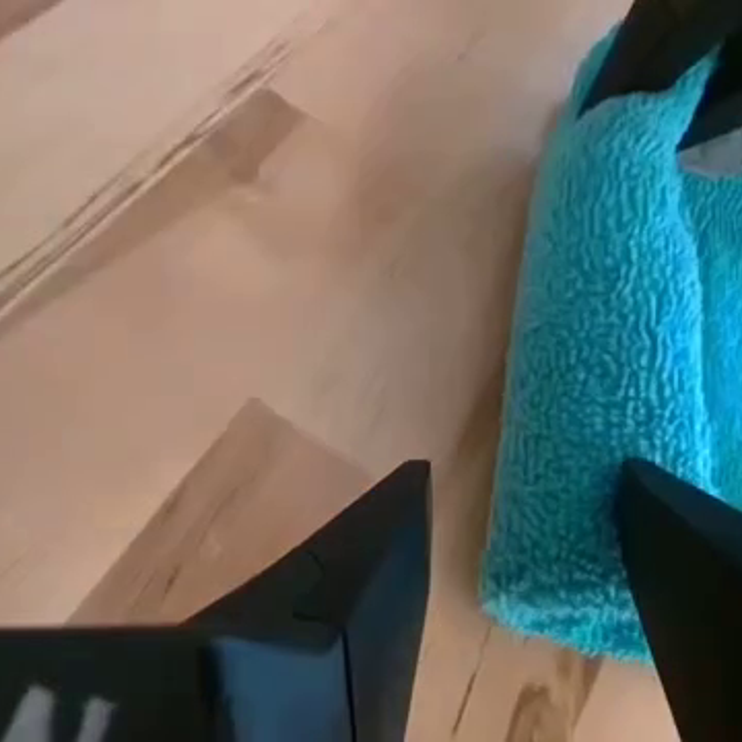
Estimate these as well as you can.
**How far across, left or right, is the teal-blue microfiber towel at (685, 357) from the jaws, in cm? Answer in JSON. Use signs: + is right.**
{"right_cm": 2.7}

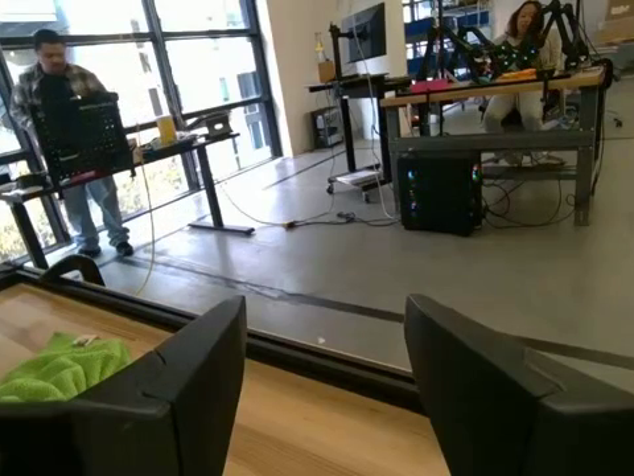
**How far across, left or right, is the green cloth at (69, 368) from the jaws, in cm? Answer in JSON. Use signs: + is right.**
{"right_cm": -20.7}

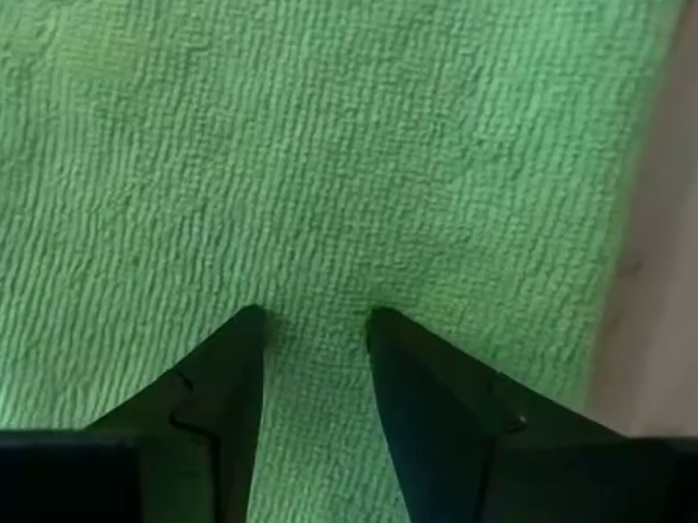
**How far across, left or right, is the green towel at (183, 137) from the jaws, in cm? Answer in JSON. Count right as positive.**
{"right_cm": -2.9}

